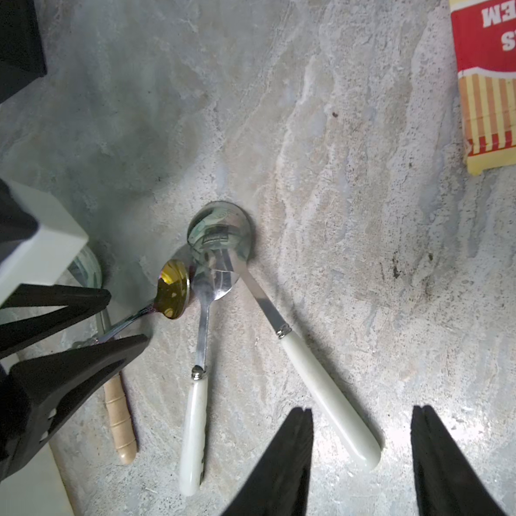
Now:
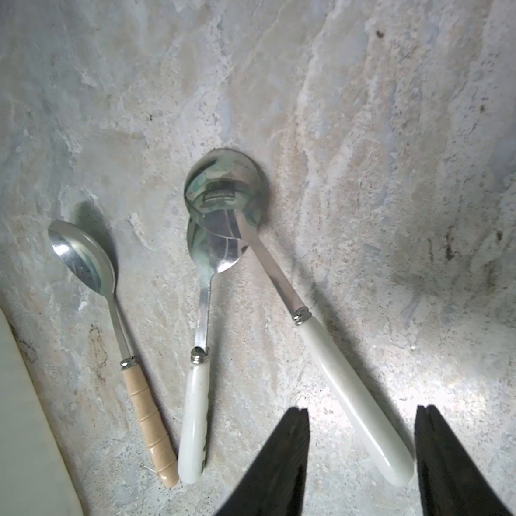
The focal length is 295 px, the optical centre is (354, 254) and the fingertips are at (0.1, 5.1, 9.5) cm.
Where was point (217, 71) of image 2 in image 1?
[213, 142]
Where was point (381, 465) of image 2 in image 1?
[354, 457]
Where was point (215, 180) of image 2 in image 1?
[212, 226]
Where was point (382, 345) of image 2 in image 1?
[350, 351]
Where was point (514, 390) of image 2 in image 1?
[453, 378]
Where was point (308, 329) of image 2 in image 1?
[290, 343]
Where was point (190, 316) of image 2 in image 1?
[190, 341]
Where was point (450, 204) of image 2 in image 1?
[393, 235]
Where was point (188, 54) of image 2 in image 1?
[190, 129]
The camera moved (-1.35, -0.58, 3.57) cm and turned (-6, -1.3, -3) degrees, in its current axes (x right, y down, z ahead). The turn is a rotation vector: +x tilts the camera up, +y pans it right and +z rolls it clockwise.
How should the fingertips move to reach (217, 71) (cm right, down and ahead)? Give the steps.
Same point in image 1: (213, 142)
Lens distortion: small, but non-square pixels can throw off triangulation
Estimated depth ≈ 15.0 cm
Right of the camera ≈ -7.0 cm
Down from the camera ≈ -8.7 cm
From the fingertips = (right, down, depth) − fingertips = (-7.0, -8.7, 15.0) − (0.1, 5.1, 9.5) = (-7.1, -13.8, 5.5) cm
Would closing now pinch that exact spot? no
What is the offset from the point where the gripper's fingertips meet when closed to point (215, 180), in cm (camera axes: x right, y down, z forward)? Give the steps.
Same point in image 1: (212, 226)
Lens distortion: small
Corrected for the turn = (212, 226) rotated by (6, 1.3, 3) degrees = (220, 188)
Disparity in y = 188 − 180 = 8 px, too small to triangulate
Estimated depth ≈ 14.9 cm
Right of the camera ≈ -7.0 cm
Down from the camera ≈ -3.5 cm
From the fingertips = (right, down, depth) − fingertips = (-7.0, -3.5, 14.9) − (0.1, 5.1, 9.5) = (-7.1, -8.6, 5.4) cm
Would closing now pinch that exact spot? no
